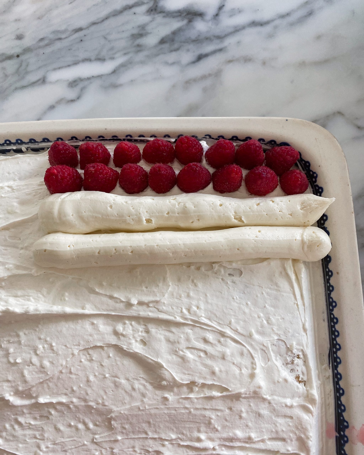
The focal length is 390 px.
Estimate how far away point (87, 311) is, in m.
0.22
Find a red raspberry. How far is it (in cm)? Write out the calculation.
Position in the image: (62, 179)
Opposite edges: (44, 177), (82, 181)
Size in the image = √((82 - 44)² + (181 - 177)²) = 38 px
Physical size ≈ 2.2 cm
Depth = focal length × physical size / size in the image = 390 × 2.2 / 38 = 22.6 cm
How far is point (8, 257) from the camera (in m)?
0.23
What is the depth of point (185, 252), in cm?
22.0
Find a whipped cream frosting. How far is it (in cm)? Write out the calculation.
Position in the image: (181, 246)
Opposite edges: (35, 251), (329, 242)
Size in the image = √((329 - 35)² + (251 - 242)²) = 294 px
Physical size ≈ 16.6 cm
Depth = focal length × physical size / size in the image = 390 × 16.6 / 294 = 22.0 cm
